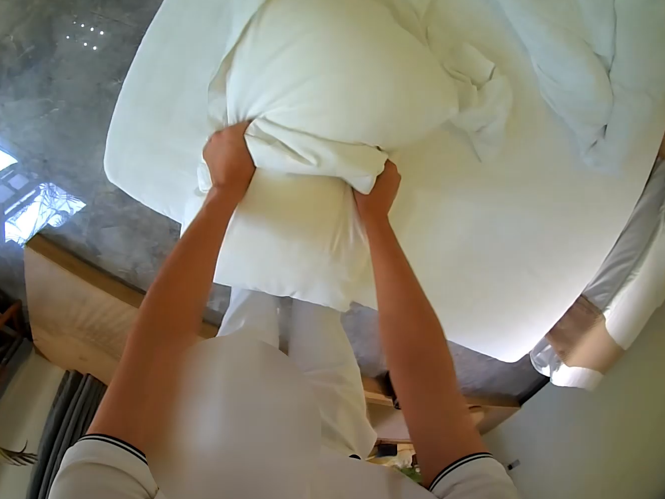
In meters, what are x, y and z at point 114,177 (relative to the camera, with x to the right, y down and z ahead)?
(-0.481, -0.156, 0.541)

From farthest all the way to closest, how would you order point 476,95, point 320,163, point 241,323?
point 241,323
point 476,95
point 320,163

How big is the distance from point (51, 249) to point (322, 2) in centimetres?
169.1

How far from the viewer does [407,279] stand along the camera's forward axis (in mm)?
441

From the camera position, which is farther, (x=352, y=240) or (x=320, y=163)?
(x=352, y=240)

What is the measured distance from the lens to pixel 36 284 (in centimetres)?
114.1

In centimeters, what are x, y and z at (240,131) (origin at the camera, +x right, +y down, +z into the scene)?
(-14.3, -18.7, 44.1)

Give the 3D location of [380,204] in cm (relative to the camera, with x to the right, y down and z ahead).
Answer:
(8.0, -7.4, 50.4)

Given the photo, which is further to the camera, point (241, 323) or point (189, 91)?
point (241, 323)

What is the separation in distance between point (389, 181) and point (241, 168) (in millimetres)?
251

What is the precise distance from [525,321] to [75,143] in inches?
83.74

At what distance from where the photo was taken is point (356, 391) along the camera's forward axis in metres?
0.63

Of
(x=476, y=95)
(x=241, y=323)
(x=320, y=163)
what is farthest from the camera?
(x=241, y=323)

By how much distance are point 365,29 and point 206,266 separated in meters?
0.40

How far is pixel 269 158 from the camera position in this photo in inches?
17.32

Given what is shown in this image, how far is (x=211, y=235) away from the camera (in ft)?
1.34

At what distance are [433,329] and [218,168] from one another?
1.316 feet

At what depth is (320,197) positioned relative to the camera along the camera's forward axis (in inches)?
19.69

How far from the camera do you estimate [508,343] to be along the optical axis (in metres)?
1.20

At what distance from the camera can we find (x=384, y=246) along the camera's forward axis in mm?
482

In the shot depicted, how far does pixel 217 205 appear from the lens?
42.0cm

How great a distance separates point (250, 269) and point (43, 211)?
118.67 inches
